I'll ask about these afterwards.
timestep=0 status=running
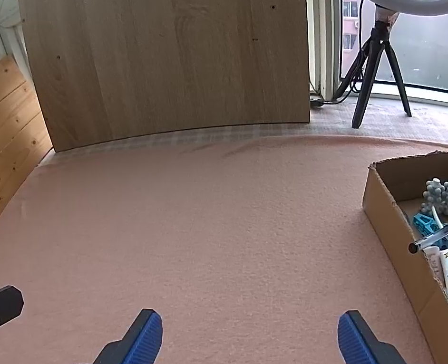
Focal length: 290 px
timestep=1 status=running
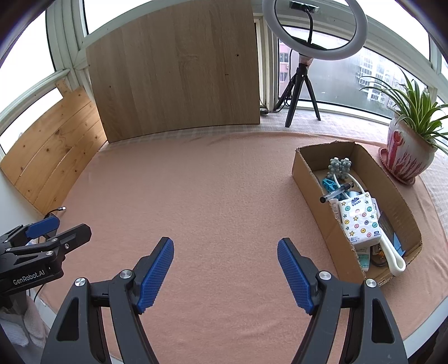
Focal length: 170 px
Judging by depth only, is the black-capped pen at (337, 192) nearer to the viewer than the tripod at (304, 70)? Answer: yes
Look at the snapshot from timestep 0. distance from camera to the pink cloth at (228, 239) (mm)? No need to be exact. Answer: approximately 323 millimetres
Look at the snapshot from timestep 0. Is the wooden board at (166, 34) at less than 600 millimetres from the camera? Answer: yes
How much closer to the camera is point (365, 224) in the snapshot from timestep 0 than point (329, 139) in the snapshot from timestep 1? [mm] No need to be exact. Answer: 93 millimetres
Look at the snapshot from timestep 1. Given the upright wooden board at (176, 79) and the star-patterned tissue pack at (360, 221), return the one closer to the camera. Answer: the star-patterned tissue pack
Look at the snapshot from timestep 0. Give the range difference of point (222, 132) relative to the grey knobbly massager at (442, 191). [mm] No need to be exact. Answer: approximately 248 millimetres
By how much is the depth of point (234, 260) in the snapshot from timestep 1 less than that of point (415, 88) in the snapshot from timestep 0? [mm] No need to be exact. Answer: 316 millimetres
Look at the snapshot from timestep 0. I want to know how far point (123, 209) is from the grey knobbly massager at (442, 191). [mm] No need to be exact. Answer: approximately 412 millimetres
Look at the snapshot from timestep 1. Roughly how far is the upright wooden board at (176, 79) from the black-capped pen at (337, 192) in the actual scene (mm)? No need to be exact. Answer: approximately 477 millimetres
